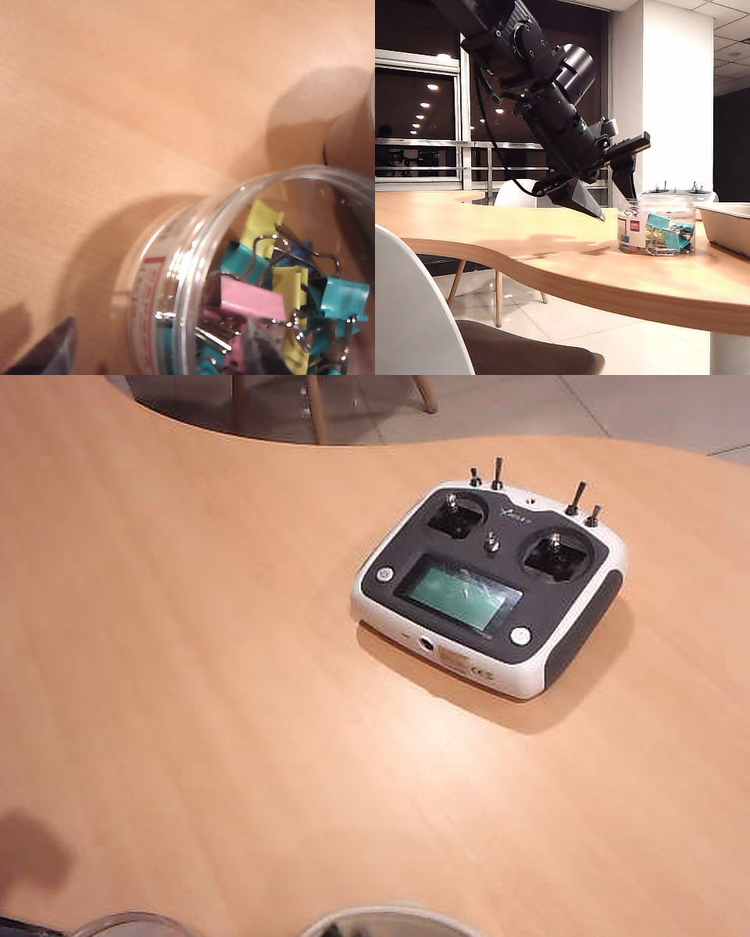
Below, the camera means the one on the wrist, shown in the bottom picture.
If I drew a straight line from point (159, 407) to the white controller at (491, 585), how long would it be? They're about 7.5 feet apart.
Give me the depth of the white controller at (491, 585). The white controller at (491, 585) sits about 1.6 feet away.
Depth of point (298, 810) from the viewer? Roughly 1.4 feet from the viewpoint.
